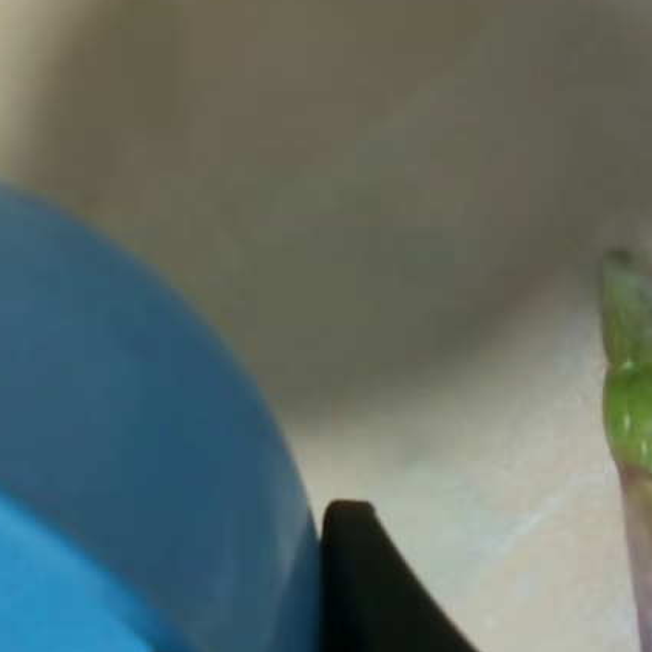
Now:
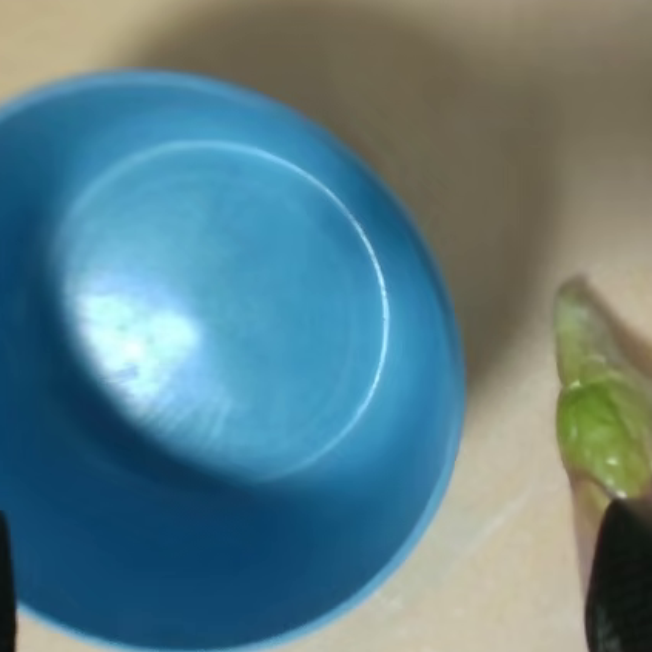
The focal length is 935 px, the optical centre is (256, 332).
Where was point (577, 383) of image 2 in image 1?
[629, 363]
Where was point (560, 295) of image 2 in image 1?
[605, 261]
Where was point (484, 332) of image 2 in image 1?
[517, 305]
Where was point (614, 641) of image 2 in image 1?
on the gripper
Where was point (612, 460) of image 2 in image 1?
out of view
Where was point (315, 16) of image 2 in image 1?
out of view
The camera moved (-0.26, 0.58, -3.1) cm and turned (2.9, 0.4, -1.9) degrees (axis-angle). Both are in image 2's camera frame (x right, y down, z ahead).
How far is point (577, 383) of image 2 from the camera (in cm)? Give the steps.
In image 1: (629, 363)
Lens distortion: small
Corrected for the turn = (629, 363) rotated by (-2.9, -0.4, 1.9) degrees = (621, 423)
Parallax in x = 621 - 577 = 44 px
Pixels from centre = 621 - 256 = 365 px
Depth = (focal length * move right - pixels from centre * move ahead) / parallax = (935 * (-0.26) - 365 * (-3.1)) / 44 = (-243.1 - (-1131.5)) / 44 = 888.4 / 44 = 20.2 cm
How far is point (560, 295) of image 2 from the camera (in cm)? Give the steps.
In image 1: (605, 261)
Lens distortion: small
Corrected for the turn = (605, 261) rotated by (-2.9, -0.4, 1.9) degrees = (598, 320)
Parallax in x = 598 - 560 = 38 px
Pixels from centre = 598 - 256 = 342 px
Depth = (focal length * move right - pixels from centre * move ahead) / parallax = (935 * (-0.26) - 342 * (-3.1)) / 38 = (-243.1 - (-1060.2)) / 38 = 817.1 / 38 = 21.5 cm
